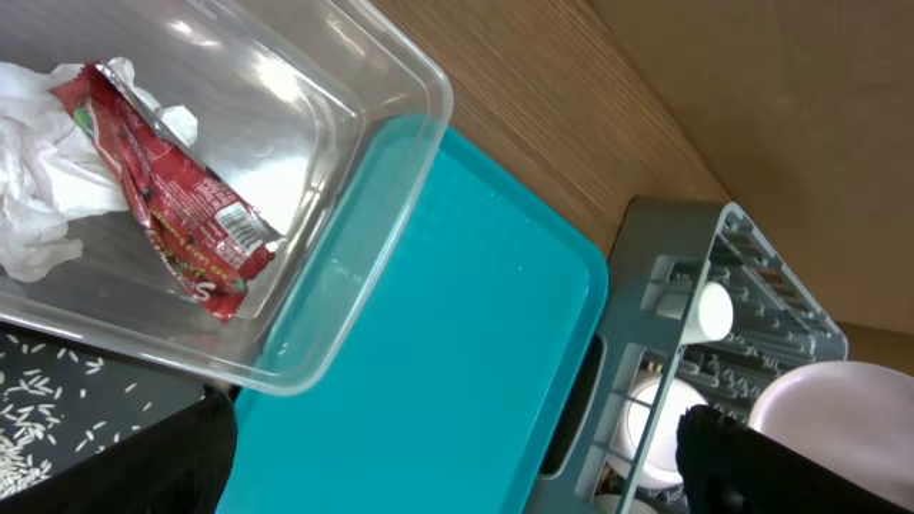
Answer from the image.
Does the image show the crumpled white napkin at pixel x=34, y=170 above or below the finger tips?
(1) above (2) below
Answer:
(1) above
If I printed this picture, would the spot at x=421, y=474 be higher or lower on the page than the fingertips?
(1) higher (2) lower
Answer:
(2) lower
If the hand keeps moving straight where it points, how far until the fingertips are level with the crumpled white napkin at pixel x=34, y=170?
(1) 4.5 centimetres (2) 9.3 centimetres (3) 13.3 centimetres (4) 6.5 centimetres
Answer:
(3) 13.3 centimetres
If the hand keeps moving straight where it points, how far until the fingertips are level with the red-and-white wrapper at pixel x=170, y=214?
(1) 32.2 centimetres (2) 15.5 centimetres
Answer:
(2) 15.5 centimetres
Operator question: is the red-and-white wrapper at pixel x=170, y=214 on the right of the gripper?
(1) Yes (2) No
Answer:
(2) No
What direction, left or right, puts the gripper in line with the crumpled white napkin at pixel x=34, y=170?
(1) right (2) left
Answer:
(2) left
